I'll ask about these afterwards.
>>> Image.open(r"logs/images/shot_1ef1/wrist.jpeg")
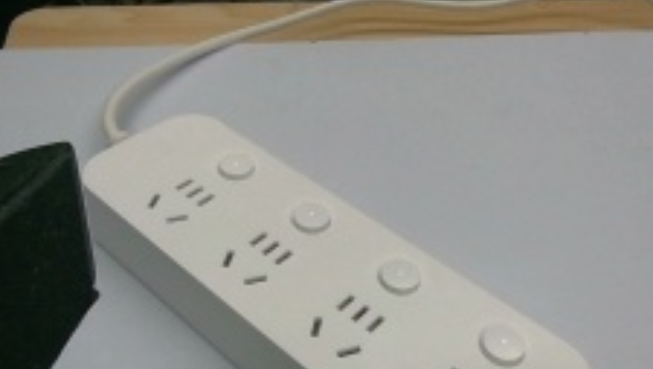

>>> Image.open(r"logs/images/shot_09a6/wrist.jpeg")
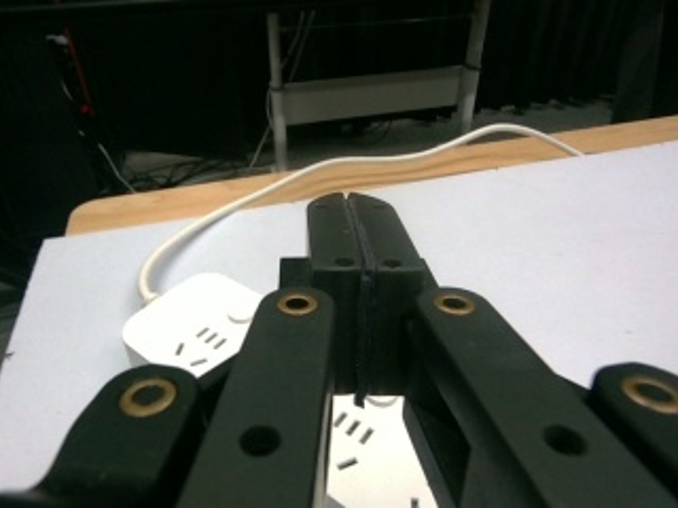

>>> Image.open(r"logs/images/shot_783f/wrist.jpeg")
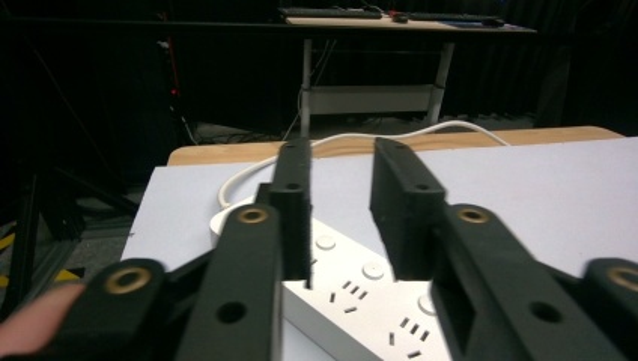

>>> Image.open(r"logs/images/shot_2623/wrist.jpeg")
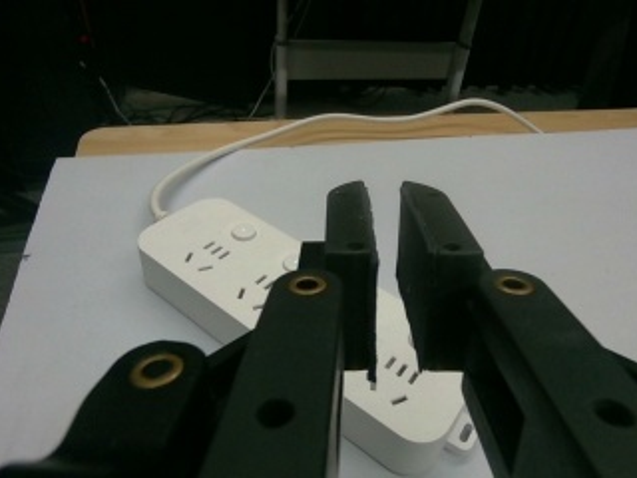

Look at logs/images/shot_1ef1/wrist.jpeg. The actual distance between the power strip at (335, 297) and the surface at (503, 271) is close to 95 mm.
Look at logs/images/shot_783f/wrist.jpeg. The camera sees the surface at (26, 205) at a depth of 1056 mm.
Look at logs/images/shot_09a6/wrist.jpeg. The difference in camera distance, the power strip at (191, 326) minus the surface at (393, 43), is -1961 mm.
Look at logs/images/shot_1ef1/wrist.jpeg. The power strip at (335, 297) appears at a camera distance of 214 mm.
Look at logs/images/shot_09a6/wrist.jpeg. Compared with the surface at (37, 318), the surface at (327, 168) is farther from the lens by 193 mm.
